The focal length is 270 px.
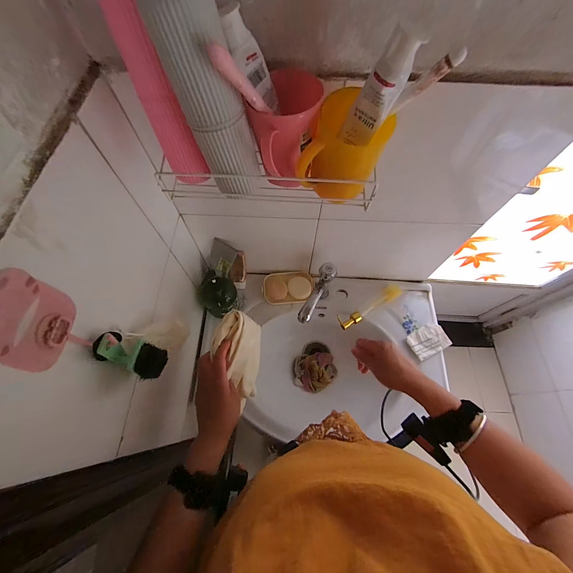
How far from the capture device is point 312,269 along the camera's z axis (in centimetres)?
72.3

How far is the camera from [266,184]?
13.65 inches

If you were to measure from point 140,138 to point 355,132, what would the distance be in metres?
0.307

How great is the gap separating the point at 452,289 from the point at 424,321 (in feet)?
3.171

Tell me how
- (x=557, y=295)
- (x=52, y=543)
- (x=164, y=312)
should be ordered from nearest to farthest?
(x=52, y=543), (x=164, y=312), (x=557, y=295)

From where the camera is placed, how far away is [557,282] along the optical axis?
100.1cm

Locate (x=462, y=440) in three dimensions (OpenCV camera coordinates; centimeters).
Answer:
(23.6, 20.6, 35.9)

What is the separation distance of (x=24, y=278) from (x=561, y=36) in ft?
1.841

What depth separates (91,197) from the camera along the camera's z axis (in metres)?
0.301

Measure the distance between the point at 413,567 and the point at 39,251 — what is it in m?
0.394

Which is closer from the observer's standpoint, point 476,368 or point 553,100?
point 553,100

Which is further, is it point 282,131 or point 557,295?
point 557,295

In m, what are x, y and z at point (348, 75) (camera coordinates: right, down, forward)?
(0.071, -0.242, 0.308)

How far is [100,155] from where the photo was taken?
31.2cm

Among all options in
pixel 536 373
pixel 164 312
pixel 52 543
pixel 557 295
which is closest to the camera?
pixel 52 543

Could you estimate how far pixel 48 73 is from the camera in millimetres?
251

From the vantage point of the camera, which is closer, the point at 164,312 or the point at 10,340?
the point at 10,340

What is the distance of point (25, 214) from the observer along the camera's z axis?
0.228 metres

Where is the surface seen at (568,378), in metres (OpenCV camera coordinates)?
(1.089, 0.354, 1.036)

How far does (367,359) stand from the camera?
45.5 cm

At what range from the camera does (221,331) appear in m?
0.469

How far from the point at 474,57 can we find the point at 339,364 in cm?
65.3

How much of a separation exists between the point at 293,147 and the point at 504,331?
1525mm
